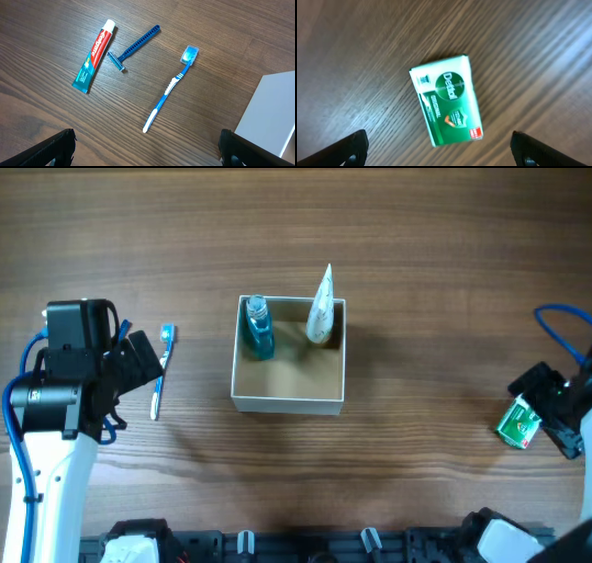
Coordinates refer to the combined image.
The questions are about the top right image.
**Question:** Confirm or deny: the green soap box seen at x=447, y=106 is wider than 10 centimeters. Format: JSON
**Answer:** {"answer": false}

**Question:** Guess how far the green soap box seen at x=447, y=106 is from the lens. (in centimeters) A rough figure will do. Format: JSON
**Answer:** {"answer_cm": 15}

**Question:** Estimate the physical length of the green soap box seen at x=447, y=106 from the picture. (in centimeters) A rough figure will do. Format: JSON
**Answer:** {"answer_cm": 9}

